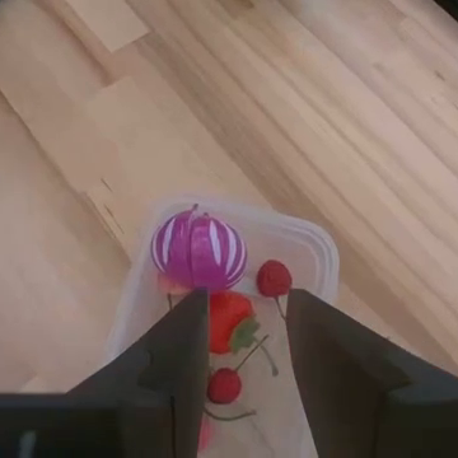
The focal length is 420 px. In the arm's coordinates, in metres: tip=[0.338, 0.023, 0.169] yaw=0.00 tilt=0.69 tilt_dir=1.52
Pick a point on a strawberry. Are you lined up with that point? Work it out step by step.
Strawberry: at (230, 317)
Where the gripper would land if lowered straight down: (219, 342)
Error right in the picture ≈ 0.006 m
Error up in the picture ≈ 0.015 m
Picture right, in the arm's axes = (cos(yaw), sin(yaw)) = (cos(0.00), sin(0.00)) = (1.000, 0.000)
Picture up, in the arm's axes = (-sin(yaw), cos(yaw)) = (0.000, 1.000)
Move = error right · picture right + error up · picture up = 0.006 · (1.000, 0.000) + 0.015 · (0.000, 1.000) = (0.006, 0.015) m
New position = tip + move = (0.338, 0.023) + (0.006, 0.015) = (0.344, 0.038) m
Distance to move = √(0.006² + 0.015²) = 0.016 m
Lined up (within 0.02 m)? 0.016 < 0.02, so yes
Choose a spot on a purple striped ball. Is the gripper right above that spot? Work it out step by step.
Purple striped ball: at (197, 249)
Where the gripper would land if lowered straight down: (219, 342)
Error right in the picture ≈ -0.015 m
Error up in the picture ≈ 0.045 m
Picture right, in the arm's axes = (cos(yaw), sin(yaw)) = (cos(0.00), sin(0.00)) = (1.000, 0.000)
Picture up, in the arm's axes = (-sin(yaw), cos(yaw)) = (0.000, 1.000)
Move = error right · picture right + error up · picture up = -0.015 · (1.000, 0.000) + 0.045 · (0.000, 1.000) = (-0.015, 0.045) m
New position = tip + move = (0.338, 0.023) + (-0.015, 0.045) = (0.323, 0.068) m
Distance to move = √((-0.015)² + 0.045²) = 0.047 m
Lined up (within 0.02 m)? 0.047 ≥ 0.02, so no
